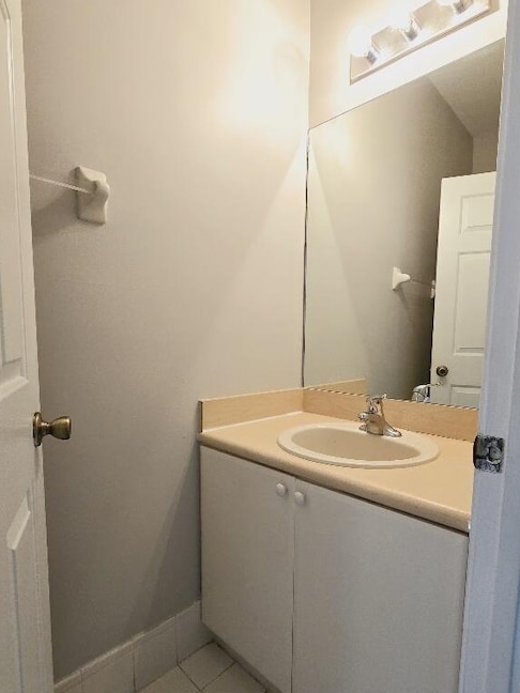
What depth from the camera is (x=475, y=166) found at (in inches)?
47.8

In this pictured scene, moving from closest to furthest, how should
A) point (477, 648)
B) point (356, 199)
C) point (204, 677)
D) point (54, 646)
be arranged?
point (477, 648), point (54, 646), point (204, 677), point (356, 199)

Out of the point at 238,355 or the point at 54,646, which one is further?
the point at 238,355

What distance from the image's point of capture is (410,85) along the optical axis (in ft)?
4.36

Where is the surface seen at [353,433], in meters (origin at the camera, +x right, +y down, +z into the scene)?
(0.32, 0.30, 1.29)

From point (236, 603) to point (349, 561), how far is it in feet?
1.67

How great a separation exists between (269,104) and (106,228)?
2.65 ft

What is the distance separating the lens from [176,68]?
1.20 m

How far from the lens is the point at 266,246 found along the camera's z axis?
1.47 metres

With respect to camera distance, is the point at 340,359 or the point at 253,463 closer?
the point at 253,463

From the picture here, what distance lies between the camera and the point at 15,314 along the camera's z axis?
0.62 metres

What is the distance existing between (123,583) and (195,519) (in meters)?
0.28

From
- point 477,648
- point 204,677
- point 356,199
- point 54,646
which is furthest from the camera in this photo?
point 356,199

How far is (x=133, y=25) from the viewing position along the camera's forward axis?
1108 millimetres

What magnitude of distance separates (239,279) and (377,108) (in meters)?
0.78

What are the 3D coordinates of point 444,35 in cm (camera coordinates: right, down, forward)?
(56, -93, 122)

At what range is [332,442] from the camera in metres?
1.34

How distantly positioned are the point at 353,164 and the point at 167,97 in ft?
2.36

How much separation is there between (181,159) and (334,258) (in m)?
0.69

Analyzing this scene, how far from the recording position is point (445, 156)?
1285 millimetres

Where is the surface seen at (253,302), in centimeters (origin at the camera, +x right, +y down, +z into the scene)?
(-2, -16, 143)

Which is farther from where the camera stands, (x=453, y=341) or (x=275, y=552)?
(x=453, y=341)

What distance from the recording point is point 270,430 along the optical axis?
1.32 meters
